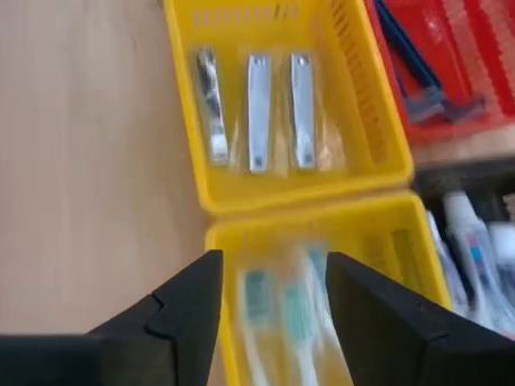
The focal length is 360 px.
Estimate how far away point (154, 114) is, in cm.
23.7
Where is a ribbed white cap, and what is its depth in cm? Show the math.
Position in the image: (504, 234)
Edges: (501, 222), (510, 259)
Apparent size = √((510 − 501)² + (259 − 222)²) = 38 px
Physical size ≈ 2.3 cm
Distance from the camera = focal length × physical size ÷ apparent size = 360 × 2.3 ÷ 38 = 21.8 cm
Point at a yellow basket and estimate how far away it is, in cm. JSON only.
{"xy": [322, 26], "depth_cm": 24.7}
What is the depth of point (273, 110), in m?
0.241
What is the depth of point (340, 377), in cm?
17.3
